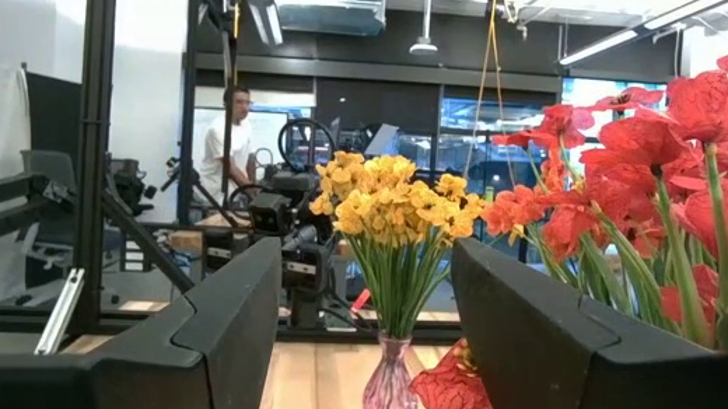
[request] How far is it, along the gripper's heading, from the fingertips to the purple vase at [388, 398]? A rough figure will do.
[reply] 28 cm
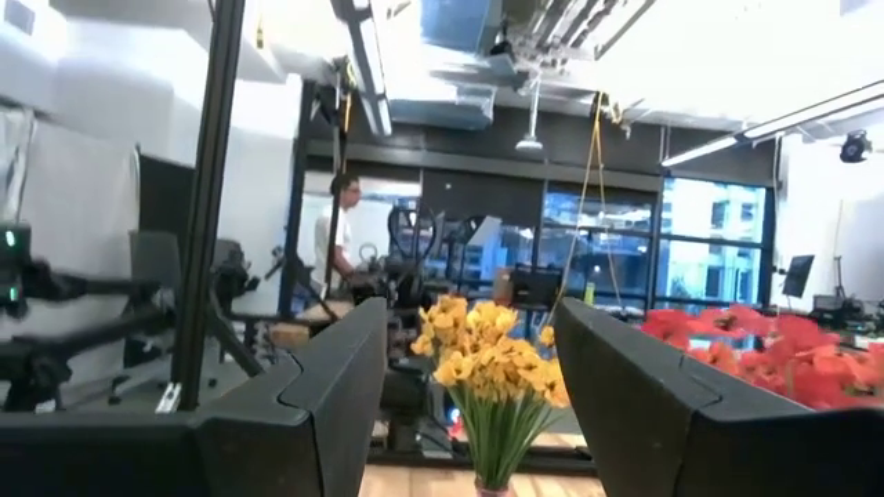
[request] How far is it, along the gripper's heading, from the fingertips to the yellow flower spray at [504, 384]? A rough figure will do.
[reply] 29 cm
